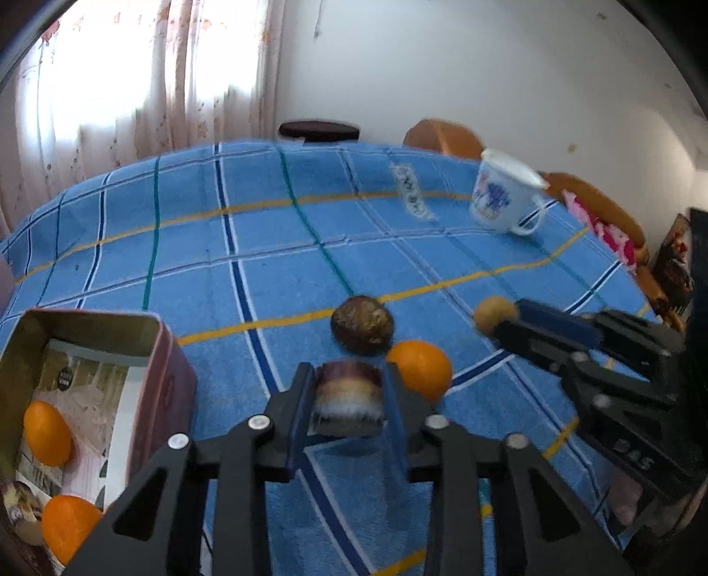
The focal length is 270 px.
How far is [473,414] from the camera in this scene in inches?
5.57

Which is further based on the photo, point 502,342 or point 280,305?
point 280,305

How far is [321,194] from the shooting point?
29.6 centimetres

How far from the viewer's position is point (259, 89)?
4.872 feet

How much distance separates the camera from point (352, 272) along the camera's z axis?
0.219 meters

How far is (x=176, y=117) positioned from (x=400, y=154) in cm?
126.9

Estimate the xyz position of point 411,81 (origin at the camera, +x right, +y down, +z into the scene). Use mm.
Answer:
(546, -1850, 1647)

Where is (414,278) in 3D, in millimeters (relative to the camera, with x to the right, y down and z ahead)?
(58, -21, 224)

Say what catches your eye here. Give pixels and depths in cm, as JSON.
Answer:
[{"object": "blurred purple-brown fruit", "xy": [348, 399], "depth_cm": 11.1}, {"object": "tan fruit", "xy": [492, 313], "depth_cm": 13.1}, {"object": "dark brown round fruit", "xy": [362, 326], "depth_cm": 15.5}, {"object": "open tin box", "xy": [168, 355], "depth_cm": 10.3}, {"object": "blue checked cloth", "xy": [266, 231], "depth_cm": 24.5}]

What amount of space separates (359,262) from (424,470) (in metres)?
0.185

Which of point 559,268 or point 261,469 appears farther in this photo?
point 559,268

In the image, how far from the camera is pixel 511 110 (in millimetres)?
1604

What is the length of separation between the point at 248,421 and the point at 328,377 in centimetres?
4.8

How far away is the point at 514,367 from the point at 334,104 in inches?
97.04

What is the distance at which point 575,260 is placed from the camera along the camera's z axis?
11.03 inches

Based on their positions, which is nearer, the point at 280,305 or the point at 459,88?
the point at 280,305

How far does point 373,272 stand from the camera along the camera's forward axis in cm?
22.2

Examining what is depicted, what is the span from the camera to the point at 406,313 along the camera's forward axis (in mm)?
194
